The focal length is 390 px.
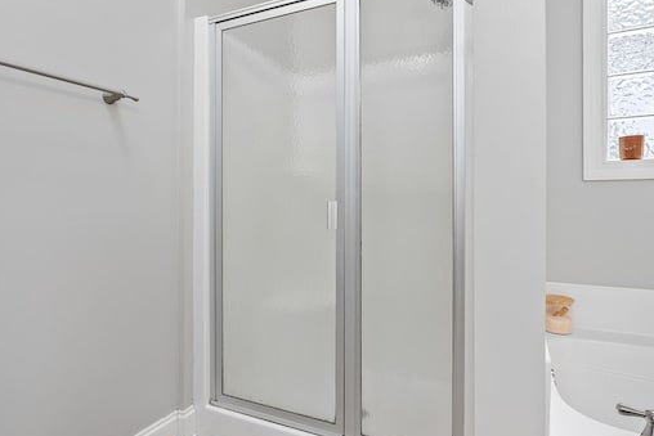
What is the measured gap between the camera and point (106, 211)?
1.42 meters

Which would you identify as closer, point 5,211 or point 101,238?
point 5,211

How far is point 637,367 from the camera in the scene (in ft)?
5.20

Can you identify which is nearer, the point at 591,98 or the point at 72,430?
the point at 72,430

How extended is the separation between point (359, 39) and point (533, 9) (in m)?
0.60

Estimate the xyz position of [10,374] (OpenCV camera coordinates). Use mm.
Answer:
(-902, 449, 1178)

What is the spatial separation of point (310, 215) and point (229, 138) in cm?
53

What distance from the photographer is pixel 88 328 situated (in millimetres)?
1375

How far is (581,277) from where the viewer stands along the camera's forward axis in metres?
1.86

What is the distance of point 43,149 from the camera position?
1.24 metres

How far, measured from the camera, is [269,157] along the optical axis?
1650 mm

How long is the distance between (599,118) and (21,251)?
234 cm

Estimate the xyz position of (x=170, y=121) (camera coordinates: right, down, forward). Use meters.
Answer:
(-0.65, -0.40, 1.67)

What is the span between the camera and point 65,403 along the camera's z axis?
4.30 ft

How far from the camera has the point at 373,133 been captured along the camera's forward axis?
1.41m

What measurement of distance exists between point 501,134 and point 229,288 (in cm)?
125

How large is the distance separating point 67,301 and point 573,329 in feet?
6.79

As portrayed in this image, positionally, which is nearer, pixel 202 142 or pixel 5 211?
pixel 5 211

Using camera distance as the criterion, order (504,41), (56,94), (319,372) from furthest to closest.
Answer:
(319,372) → (56,94) → (504,41)

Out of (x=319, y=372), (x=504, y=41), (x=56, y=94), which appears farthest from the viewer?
(x=319, y=372)

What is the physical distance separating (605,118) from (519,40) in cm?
112

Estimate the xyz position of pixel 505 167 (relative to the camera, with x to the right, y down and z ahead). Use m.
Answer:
(0.49, -0.14, 1.07)

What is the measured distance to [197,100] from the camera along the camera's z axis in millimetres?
1749
